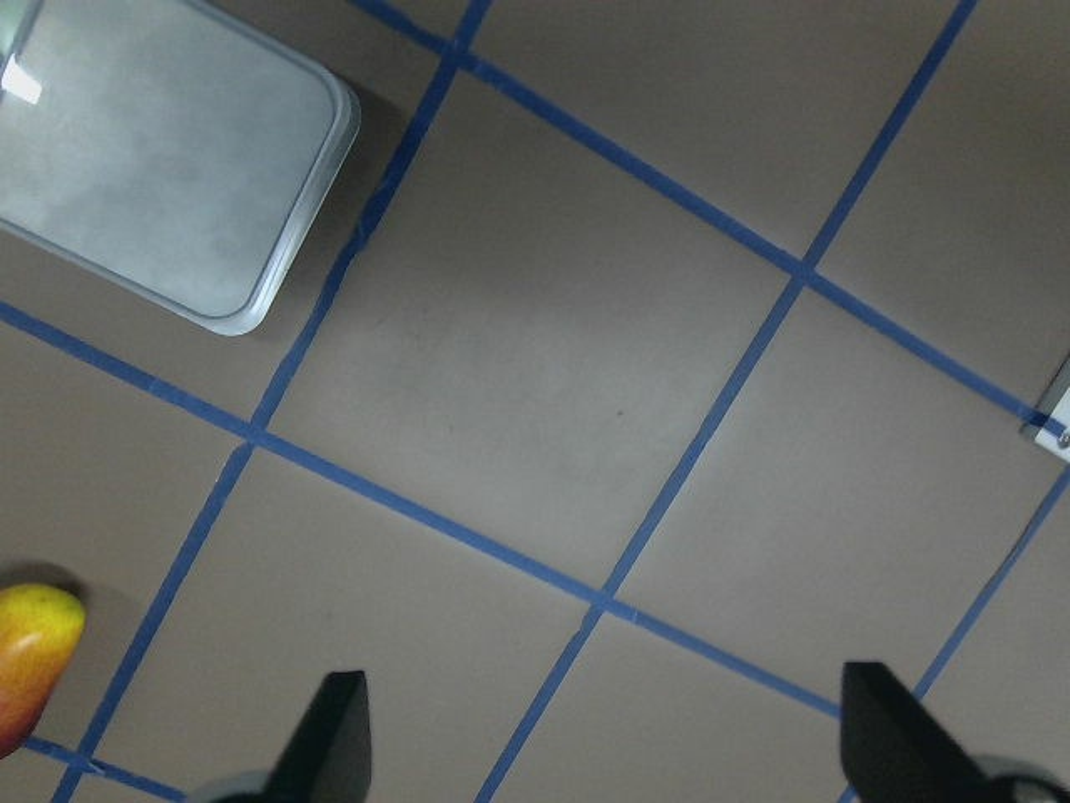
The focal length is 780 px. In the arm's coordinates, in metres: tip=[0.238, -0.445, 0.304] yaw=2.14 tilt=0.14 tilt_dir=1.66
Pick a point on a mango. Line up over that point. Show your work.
Mango: pixel (42, 618)
Spot straight below the gripper: (502, 413)
Error right in the picture ≈ -0.249 m
Error up in the picture ≈ -0.094 m
Picture right, in the arm's axes = (cos(yaw), sin(yaw)) = (cos(2.14), sin(2.14)) = (-0.539, 0.842)
Picture up, in the arm's axes = (-sin(yaw), cos(yaw)) = (-0.842, -0.539)
Move = error right × picture right + error up × picture up = -0.249 × (-0.539, 0.842) + (-0.094) × (-0.842, -0.539) = (0.213, -0.159) m
New position = tip + move = (0.238, -0.445) + (0.213, -0.159) = (0.451, -0.604) m
Length of the move = √(0.213² + (-0.159)²) = 0.266 m
Lined up already (within 0.02 m)? 0.266 ≥ 0.02, so no
